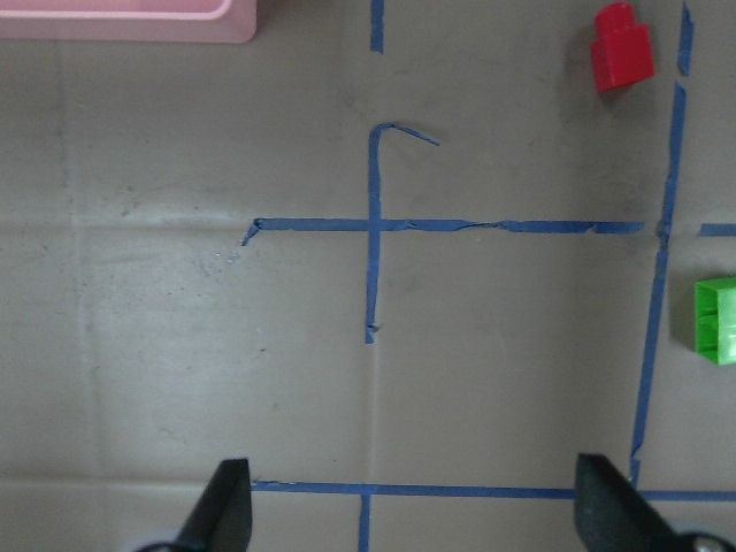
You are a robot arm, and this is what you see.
- How far are you from the red block located at (621, 47)? Measure from the fingertips. Answer in millimetres. Reply in plain English.
- Around 354 mm, I'd say.
